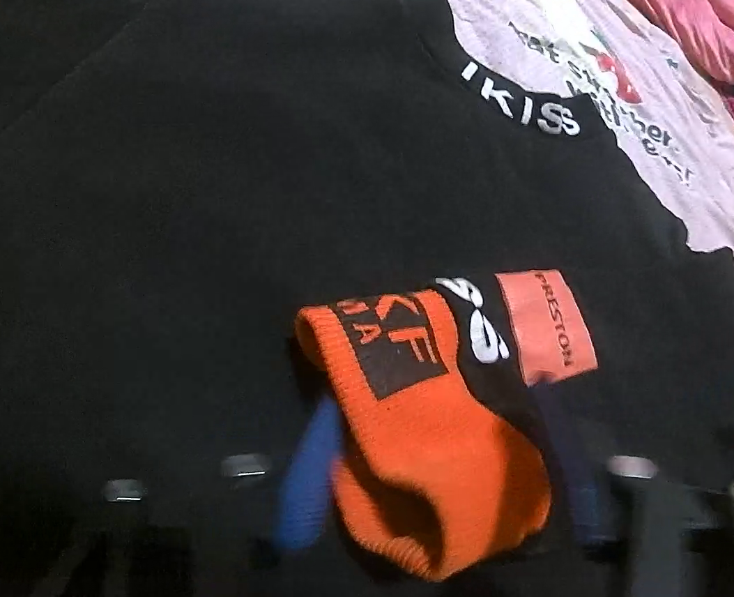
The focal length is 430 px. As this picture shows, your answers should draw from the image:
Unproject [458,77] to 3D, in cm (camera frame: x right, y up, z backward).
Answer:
(4.2, 10.8, -18.7)

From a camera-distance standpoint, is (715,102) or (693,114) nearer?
(693,114)

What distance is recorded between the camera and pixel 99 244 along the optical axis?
0.088 m

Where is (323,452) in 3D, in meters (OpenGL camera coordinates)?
(-0.010, -0.032, -0.086)

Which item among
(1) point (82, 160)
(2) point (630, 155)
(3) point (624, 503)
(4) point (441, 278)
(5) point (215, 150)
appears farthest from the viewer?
(2) point (630, 155)

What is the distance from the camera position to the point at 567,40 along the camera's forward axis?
29.7cm

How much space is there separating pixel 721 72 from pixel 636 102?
0.908 metres

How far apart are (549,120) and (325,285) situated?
0.561 feet

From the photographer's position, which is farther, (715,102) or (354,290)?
(715,102)

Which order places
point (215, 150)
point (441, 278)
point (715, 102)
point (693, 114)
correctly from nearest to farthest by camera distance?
1. point (215, 150)
2. point (441, 278)
3. point (693, 114)
4. point (715, 102)

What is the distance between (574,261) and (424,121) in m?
0.092

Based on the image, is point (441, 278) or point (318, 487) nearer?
point (318, 487)

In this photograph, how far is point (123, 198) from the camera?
0.093 m

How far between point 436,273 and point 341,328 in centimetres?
4.6

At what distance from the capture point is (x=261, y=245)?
112 millimetres

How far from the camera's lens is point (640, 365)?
0.561 feet

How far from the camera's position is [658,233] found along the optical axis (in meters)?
0.226

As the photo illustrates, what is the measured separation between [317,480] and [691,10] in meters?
1.185

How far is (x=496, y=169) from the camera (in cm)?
17.6

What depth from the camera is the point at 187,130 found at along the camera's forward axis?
105 millimetres

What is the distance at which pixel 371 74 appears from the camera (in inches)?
6.21

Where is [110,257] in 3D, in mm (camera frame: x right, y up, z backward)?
(-62, 9, -89)

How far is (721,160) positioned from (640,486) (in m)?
0.661
